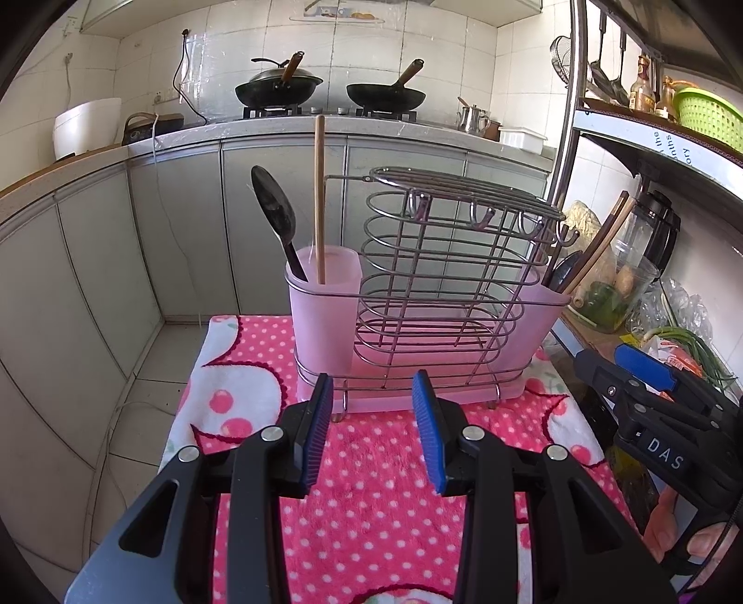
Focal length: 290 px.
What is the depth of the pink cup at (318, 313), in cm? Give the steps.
True span ≈ 5.4 cm
Edges: (292, 317), (357, 308)
Span in the image = sqrt((357 - 292)^2 + (317 - 308)^2) = 66 px
Distance = focal length * true span / span in the image = 290 * 5.4 / 66 = 23.7 cm
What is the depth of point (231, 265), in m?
0.914
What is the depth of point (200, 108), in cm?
95.2
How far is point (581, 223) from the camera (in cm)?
39.9
